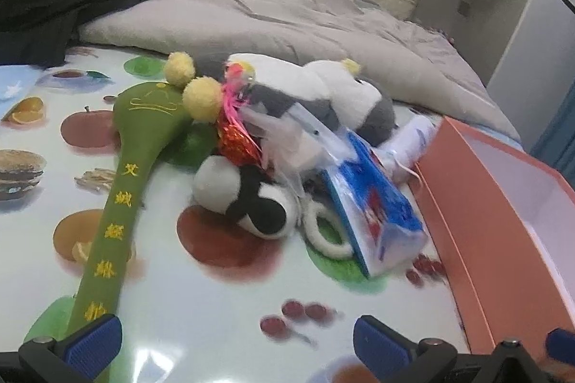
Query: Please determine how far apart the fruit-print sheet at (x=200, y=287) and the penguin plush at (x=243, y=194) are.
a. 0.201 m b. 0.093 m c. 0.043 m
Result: b
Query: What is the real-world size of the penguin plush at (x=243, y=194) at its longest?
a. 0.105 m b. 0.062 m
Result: a
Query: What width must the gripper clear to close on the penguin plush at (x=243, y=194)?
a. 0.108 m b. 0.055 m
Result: b
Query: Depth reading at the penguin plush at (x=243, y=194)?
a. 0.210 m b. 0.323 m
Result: b
